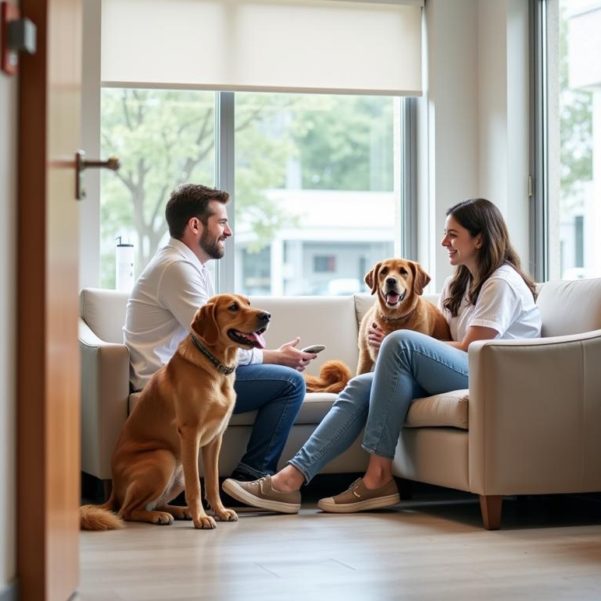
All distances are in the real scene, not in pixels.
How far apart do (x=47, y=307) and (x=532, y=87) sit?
3.73m

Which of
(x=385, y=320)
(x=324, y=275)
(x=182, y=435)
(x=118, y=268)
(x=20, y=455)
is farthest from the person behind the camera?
(x=324, y=275)

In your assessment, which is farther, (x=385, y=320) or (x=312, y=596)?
(x=385, y=320)

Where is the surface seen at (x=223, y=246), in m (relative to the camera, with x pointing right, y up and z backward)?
(-0.29, 0.20, -4.12)

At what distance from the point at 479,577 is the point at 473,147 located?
3.23m

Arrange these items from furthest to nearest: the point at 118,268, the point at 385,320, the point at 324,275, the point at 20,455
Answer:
the point at 324,275 > the point at 118,268 > the point at 385,320 > the point at 20,455

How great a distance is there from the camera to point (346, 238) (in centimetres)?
617

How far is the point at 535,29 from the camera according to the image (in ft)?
17.6

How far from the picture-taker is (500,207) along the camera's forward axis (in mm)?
5368

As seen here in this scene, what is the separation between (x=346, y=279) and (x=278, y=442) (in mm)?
2421

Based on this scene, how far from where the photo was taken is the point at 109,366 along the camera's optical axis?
3.95 m

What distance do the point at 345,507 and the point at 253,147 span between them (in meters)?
2.36

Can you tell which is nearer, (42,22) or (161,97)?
(42,22)

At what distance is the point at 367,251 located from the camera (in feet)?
19.8

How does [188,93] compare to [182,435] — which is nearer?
[182,435]

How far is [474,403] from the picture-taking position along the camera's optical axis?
3524mm

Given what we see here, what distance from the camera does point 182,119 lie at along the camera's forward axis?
5.37 m

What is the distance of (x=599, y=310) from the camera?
384 cm

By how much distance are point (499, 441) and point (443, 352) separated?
16.8 inches

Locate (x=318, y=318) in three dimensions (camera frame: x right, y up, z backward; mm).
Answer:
(80, -77, -4829)

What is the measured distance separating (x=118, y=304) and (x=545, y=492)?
196 centimetres

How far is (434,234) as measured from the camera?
18.1 ft

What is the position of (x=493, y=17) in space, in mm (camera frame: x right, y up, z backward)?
(963, 1415, -5456)
